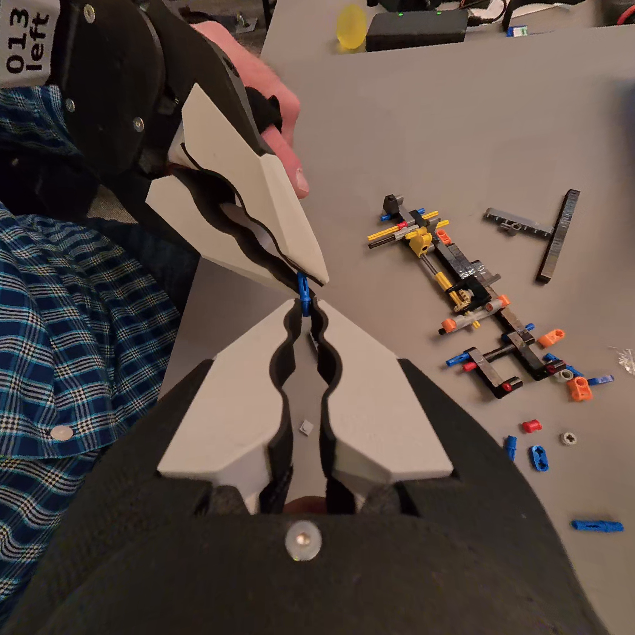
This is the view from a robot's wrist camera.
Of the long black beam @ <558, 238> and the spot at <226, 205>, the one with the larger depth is the long black beam @ <558, 238>.
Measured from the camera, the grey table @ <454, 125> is 13.7 inches away.
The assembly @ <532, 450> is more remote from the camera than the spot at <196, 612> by 6.2 inches.
